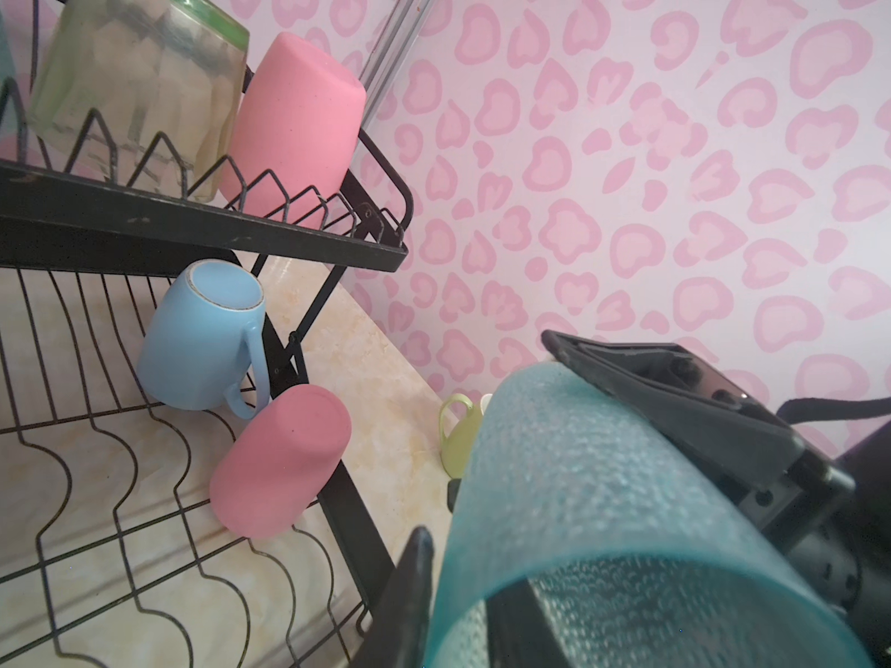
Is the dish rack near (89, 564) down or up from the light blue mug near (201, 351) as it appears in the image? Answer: down
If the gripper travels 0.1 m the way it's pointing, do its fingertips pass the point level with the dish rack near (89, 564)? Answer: yes
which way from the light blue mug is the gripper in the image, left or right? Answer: right
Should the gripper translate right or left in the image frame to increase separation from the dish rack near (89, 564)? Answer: right
